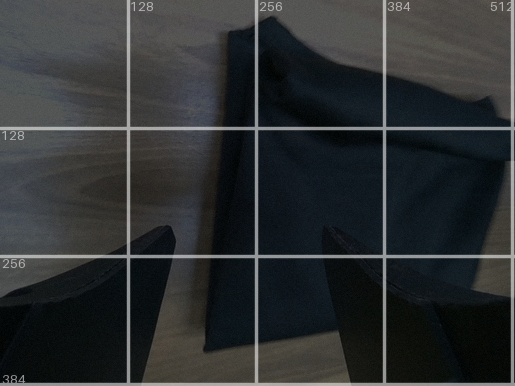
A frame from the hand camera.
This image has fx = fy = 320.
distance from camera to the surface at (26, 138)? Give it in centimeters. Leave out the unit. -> 14
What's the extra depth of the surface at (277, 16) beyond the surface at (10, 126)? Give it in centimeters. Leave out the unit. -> 4
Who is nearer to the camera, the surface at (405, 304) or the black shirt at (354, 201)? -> surface at (405, 304)
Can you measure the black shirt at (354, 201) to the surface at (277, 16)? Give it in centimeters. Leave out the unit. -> 13
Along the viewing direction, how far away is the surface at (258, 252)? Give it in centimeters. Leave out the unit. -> 19
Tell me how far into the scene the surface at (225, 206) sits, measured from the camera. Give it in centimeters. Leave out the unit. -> 19
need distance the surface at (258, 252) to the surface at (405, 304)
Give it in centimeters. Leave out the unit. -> 13
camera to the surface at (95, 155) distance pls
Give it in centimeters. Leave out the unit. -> 16
